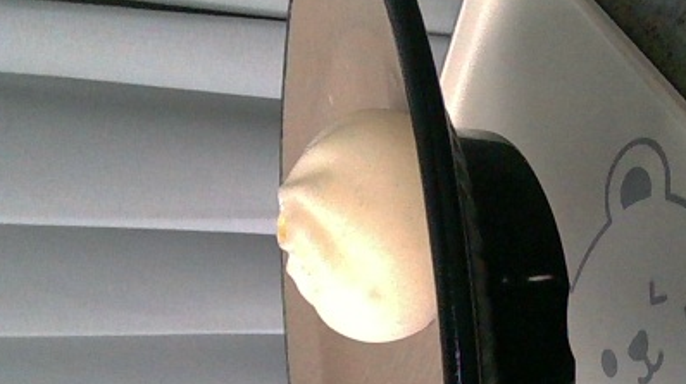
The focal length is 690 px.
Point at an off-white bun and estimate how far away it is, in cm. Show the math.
Location: (352, 224)
Opposite edges: (337, 123), (368, 342)
Span in pixels = √((368 - 337)² + (342 - 123)²) = 221 px
True span ≈ 5.2 cm
Depth = focal length · true span / span in pixels = 690 · 5.2 / 221 = 16.2 cm
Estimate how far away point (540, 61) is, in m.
0.292
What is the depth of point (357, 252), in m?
0.151
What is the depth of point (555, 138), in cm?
27.9
